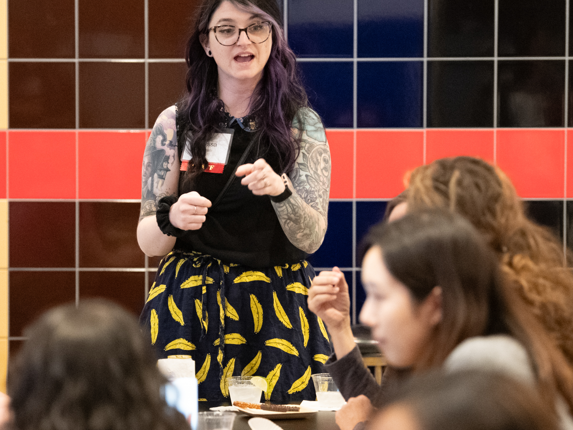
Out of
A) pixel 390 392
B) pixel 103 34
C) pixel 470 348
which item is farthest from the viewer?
pixel 103 34

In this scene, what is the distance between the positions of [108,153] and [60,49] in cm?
53

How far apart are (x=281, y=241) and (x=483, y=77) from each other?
354 centimetres

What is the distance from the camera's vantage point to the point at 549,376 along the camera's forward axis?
3.09m

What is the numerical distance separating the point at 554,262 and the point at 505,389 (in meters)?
2.03

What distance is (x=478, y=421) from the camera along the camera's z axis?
1.79 metres

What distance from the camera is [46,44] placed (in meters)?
8.90

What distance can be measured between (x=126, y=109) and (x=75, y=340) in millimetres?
6521

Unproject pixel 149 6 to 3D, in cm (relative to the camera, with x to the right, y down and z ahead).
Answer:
(-63, -96, 892)

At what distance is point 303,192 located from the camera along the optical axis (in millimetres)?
5522

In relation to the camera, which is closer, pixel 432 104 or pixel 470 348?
pixel 470 348

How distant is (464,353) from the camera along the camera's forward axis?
3.02 m

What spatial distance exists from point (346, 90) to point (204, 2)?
3.36 metres

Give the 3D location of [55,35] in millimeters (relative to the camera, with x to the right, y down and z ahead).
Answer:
(-1068, -826, 8899)

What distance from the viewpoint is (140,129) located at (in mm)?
8991

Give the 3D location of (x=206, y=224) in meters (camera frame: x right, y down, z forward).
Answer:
(-0.23, 0.03, 5.64)

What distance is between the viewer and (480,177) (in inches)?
152

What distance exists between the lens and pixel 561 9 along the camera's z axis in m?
8.89

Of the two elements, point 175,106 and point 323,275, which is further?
point 175,106

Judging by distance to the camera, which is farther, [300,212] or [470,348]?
[300,212]

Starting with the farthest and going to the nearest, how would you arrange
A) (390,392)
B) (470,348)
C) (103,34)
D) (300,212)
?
1. (103,34)
2. (300,212)
3. (390,392)
4. (470,348)

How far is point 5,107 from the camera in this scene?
8.91 metres

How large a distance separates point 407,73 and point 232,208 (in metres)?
3.47
